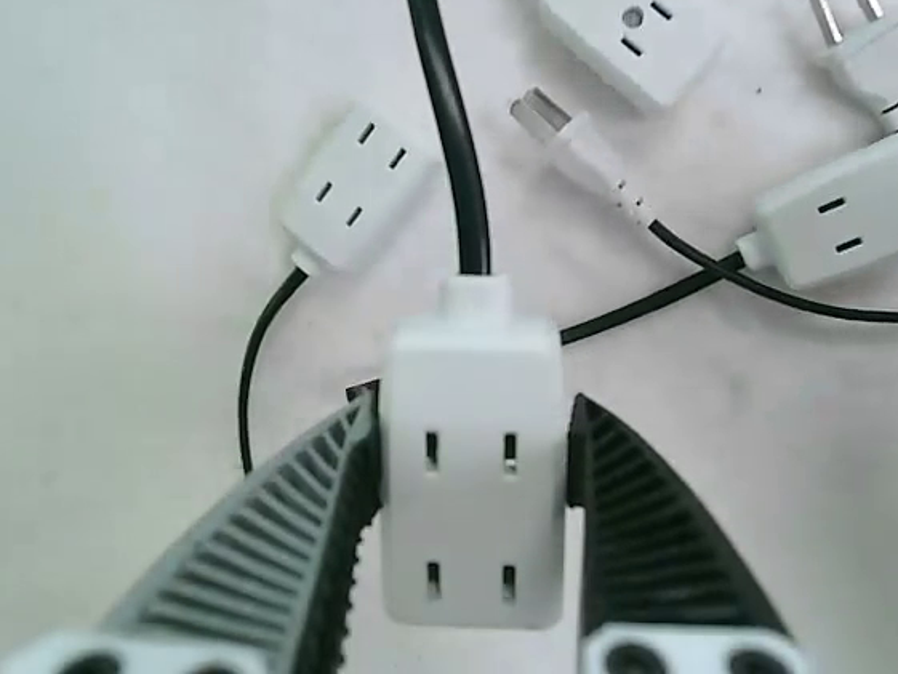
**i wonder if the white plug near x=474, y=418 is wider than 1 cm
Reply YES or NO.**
YES.

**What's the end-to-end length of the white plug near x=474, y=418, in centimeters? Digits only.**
5.8

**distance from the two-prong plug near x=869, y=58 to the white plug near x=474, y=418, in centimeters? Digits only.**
16.6

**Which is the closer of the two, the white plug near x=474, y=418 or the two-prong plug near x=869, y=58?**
white plug

